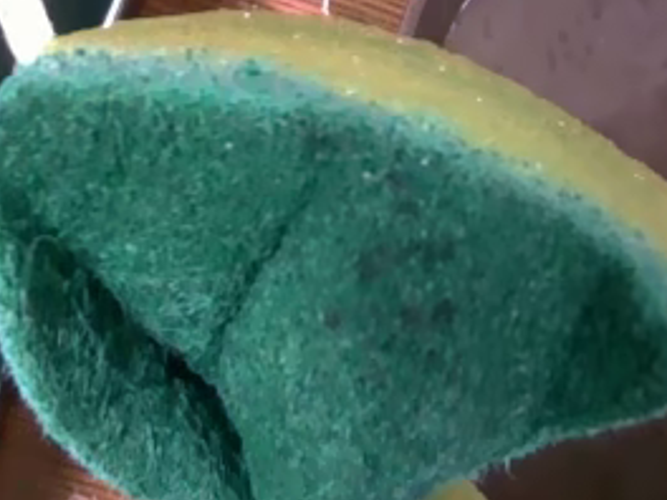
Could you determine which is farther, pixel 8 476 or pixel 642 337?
pixel 8 476

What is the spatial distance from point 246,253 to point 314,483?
0.067ft

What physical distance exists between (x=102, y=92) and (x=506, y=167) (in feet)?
0.099

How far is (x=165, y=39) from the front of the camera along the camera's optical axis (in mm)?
62

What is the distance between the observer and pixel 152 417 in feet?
0.225

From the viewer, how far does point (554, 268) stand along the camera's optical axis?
0.062 meters

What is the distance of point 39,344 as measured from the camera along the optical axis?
2.53 inches

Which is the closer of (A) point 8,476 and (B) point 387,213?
(B) point 387,213

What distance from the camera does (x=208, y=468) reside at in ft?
0.231

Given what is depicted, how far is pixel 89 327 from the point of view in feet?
0.217

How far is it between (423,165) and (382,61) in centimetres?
1.2

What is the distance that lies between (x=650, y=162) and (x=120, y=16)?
0.146 metres

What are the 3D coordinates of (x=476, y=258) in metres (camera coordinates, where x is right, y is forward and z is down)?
(0.011, 0.062, 0.001)

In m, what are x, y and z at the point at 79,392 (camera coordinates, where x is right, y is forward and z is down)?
(-0.021, 0.066, 0.012)

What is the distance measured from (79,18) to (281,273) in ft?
0.585

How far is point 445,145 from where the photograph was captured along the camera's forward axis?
6.1 cm

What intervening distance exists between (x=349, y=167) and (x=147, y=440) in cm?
2.9

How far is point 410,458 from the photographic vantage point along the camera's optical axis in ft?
0.223

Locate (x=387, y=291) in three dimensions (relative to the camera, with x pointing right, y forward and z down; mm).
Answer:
(4, 63, 3)

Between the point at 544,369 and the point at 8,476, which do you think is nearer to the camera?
the point at 544,369

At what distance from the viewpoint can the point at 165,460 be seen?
69 mm
